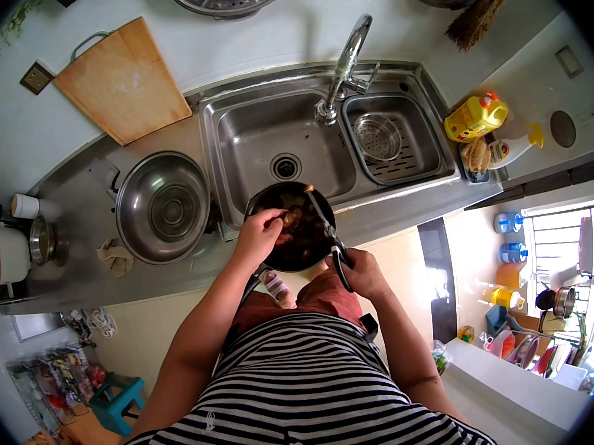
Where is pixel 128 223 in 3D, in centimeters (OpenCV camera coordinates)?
(-43.3, 0.1, 47.3)

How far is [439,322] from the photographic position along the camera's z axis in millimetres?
1360

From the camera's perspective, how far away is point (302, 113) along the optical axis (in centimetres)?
75.7

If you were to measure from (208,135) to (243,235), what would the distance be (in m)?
0.360

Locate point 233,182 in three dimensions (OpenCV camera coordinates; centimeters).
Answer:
(-20.3, -13.1, 71.1)

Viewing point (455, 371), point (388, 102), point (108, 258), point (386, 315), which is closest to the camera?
point (386, 315)

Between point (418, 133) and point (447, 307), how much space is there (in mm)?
1360

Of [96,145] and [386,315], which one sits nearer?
[386,315]

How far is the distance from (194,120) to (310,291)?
24.99 inches

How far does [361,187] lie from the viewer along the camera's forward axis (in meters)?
0.602

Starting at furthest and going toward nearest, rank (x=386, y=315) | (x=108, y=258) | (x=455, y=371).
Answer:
(x=455, y=371) > (x=108, y=258) > (x=386, y=315)

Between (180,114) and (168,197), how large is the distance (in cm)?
24.3

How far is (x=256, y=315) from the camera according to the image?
18.55 inches

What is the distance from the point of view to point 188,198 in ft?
1.763

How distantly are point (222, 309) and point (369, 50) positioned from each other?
0.796 metres

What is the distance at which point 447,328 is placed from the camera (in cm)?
135.9

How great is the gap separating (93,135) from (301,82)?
68.0 centimetres

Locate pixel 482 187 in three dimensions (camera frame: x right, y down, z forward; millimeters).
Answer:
(701, -133, 645)

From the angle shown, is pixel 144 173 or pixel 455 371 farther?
pixel 455 371

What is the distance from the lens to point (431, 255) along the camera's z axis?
1366mm

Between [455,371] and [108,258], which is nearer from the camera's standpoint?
[108,258]

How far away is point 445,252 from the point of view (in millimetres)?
1372

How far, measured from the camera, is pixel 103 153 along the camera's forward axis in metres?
0.522
